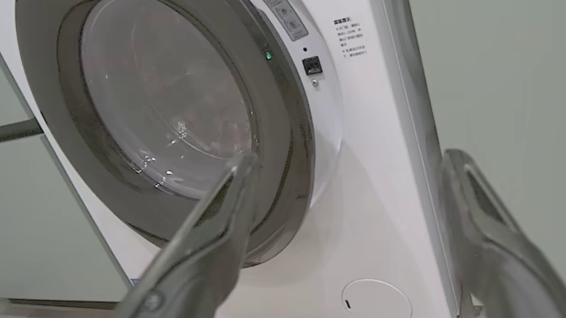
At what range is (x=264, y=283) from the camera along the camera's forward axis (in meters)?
0.79

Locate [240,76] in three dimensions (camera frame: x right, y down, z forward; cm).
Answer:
(-5.0, -10.1, 55.2)

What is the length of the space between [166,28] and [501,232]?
23.67 inches

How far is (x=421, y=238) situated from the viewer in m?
0.61

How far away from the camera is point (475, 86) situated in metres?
0.48

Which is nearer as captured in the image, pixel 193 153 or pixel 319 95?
pixel 319 95

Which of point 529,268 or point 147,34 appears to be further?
point 147,34

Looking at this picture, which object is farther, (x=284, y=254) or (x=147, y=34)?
(x=284, y=254)

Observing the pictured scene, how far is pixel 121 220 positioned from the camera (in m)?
0.78

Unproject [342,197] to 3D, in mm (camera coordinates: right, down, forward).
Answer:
(85, 52, 626)

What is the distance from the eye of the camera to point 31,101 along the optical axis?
76.8 cm

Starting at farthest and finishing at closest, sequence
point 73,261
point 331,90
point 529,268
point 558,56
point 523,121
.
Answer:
point 73,261 → point 331,90 → point 523,121 → point 558,56 → point 529,268

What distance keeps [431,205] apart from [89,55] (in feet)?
1.75

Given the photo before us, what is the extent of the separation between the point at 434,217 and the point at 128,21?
0.50 metres

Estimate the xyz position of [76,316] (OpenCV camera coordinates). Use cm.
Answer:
(-47.7, 36.4, 118.1)

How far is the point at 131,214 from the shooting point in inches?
30.33

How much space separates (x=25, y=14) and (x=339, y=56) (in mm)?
442

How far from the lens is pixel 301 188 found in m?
0.59

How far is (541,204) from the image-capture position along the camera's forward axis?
0.53 metres

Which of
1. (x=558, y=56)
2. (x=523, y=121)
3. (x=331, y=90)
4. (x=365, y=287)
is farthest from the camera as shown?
(x=365, y=287)

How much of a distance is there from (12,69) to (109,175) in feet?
0.74

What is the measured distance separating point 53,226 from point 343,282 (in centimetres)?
57.6

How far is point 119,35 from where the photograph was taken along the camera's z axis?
0.65 m
